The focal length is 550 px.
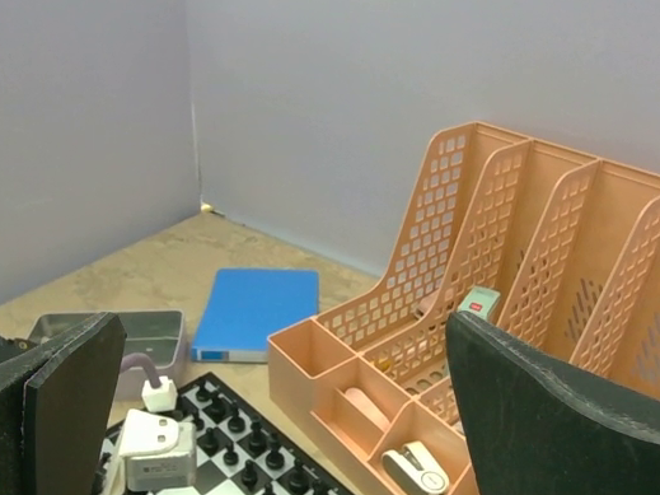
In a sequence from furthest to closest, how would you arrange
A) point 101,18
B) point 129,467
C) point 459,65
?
point 101,18
point 459,65
point 129,467

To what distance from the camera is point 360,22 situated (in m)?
0.759

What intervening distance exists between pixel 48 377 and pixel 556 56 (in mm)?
661

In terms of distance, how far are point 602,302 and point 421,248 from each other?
251 millimetres

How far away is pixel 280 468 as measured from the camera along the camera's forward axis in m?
0.535

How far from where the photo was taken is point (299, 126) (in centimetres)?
88.9

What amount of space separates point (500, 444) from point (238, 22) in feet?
2.905

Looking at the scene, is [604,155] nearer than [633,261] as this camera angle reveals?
No

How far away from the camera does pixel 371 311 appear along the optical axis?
2.313 feet

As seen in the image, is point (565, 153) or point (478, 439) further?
point (565, 153)

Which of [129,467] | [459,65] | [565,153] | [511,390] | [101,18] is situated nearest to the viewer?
[511,390]

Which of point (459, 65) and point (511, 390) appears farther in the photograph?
point (459, 65)

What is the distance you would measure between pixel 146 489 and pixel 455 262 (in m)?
0.427

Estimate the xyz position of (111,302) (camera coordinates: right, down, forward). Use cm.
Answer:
(-32.5, 8.1, 79.6)

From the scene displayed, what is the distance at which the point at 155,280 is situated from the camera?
0.853 meters

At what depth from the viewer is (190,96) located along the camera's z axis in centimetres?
100.9

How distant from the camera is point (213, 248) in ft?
3.115

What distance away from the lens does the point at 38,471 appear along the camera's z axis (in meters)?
0.095

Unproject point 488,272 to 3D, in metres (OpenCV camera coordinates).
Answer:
(0.195, 0.032, 0.700)

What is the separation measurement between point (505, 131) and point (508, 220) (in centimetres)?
10.5

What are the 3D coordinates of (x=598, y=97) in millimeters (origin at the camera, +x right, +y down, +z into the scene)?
(291, -163, 627)

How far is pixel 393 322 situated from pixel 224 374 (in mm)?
236

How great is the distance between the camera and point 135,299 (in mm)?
808
